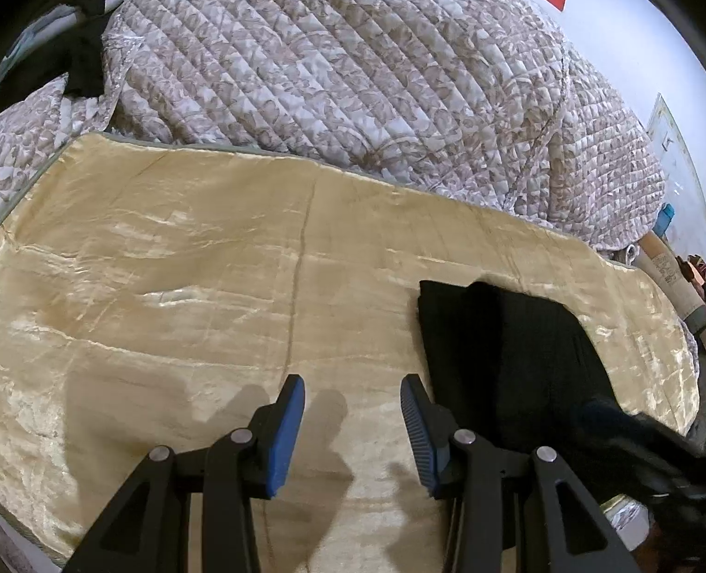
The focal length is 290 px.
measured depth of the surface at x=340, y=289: 219 millimeters
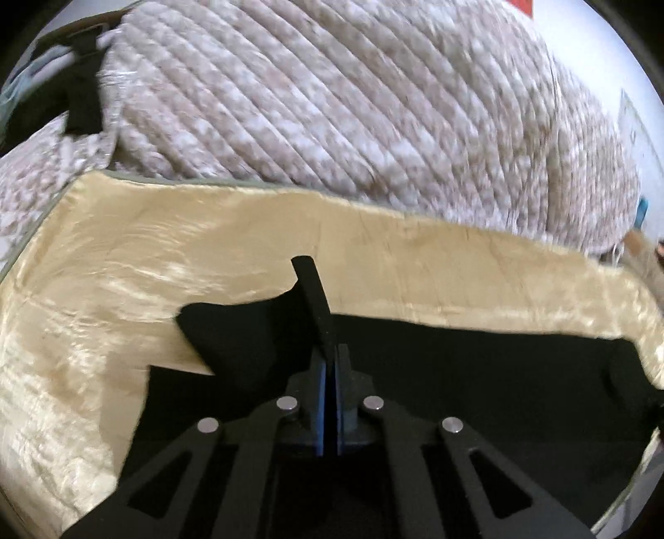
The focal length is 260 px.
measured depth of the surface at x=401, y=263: 258 millimeters
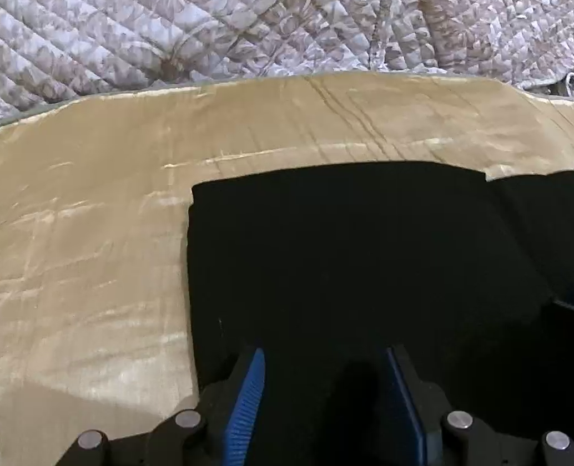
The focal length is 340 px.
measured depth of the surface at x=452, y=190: 198 millimeters
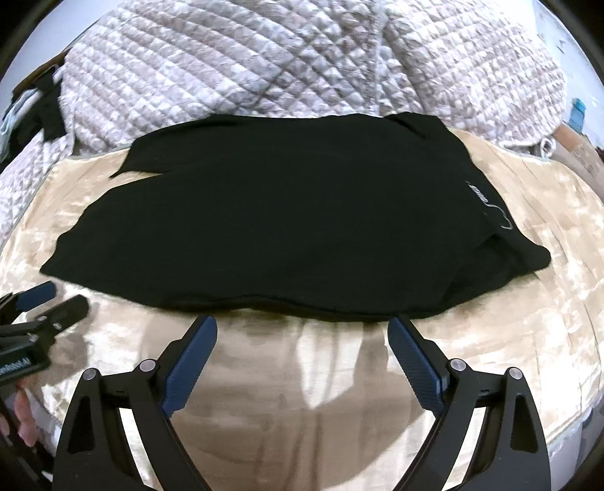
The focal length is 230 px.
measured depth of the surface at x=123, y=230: 186 millimeters
